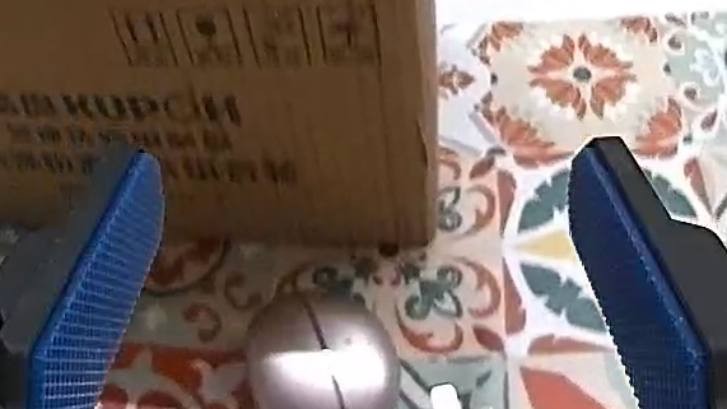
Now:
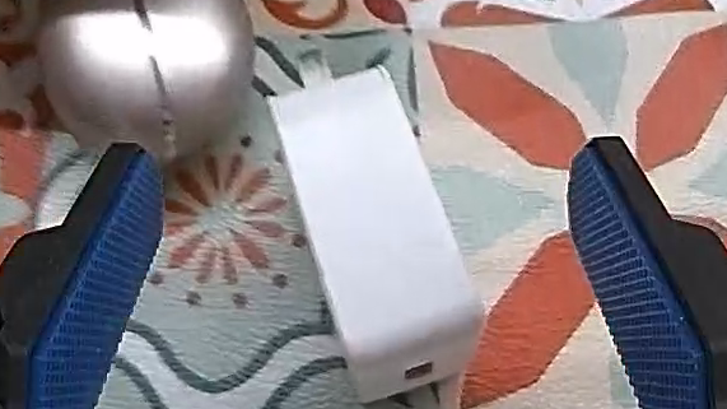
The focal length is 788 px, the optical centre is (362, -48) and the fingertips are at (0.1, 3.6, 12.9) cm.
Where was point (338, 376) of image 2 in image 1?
out of view
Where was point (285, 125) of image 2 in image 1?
out of view
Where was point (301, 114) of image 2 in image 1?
out of view
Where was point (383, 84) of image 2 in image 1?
[486, 396]
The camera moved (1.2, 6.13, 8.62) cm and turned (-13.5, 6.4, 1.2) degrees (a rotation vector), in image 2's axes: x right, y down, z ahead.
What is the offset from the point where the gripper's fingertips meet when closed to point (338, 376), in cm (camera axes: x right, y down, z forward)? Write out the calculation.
Same point in image 1: out of view, so can't triangulate
Depth ≈ 14.2 cm
Right of the camera ≈ -0.5 cm
Down from the camera ≈ 8.5 cm
From the fingertips = (right, down, depth) - fingertips = (-0.5, 8.5, 14.2) - (0.1, 3.6, 12.9) = (-0.6, 4.9, 1.3) cm
Between the fingers? no
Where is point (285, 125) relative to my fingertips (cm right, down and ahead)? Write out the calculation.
Same point in image 1: out of view, so can't triangulate
Depth ≈ 13.3 cm
Right of the camera = (x - centre x) · depth / focal length = (285 - 362) · 13.3 / 788 = -1.3 cm
Down from the camera = (y - centre y) · depth / focal length = (125 - (-48)) · 13.3 / 788 = 2.9 cm
From the fingertips = (right, down, depth) - fingertips = (-1.3, 2.9, 13.3) - (0.1, 3.6, 12.9) = (-1.4, -0.7, 0.4) cm
Between the fingers? maybe
